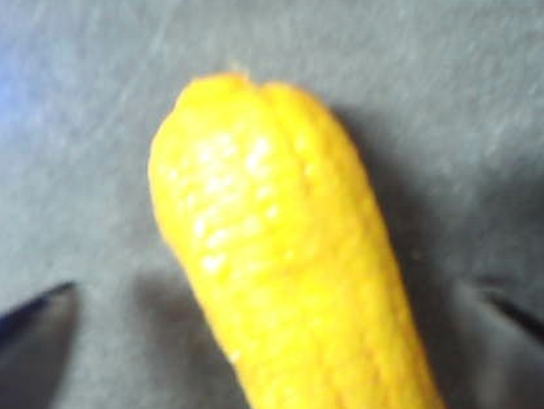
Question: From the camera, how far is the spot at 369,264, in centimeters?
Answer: 11.4

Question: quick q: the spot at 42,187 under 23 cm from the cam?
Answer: Yes

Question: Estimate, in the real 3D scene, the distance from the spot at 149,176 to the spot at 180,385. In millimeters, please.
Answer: 52

